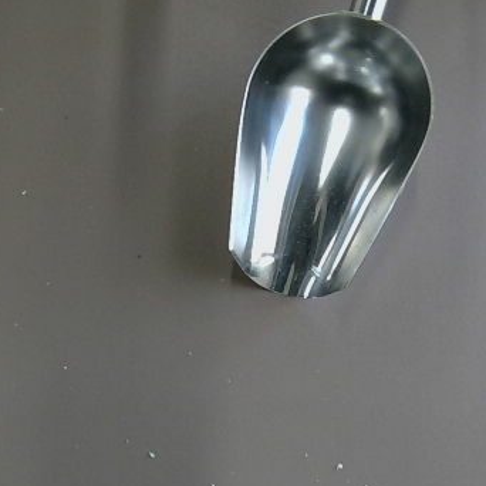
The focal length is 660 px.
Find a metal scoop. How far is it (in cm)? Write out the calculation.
Pixel: (337, 98)
Endpoints: (243, 107), (426, 134)
Apparent size = √((426 − 243)² + (134 − 107)²) = 185 px
Real size ≈ 9.5 cm
Distance = focal length × real size ÷ apparent size = 660 × 9.5 ÷ 185 = 33.9 cm
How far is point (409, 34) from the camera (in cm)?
38.2
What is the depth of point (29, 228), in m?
0.373
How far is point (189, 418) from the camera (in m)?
0.359
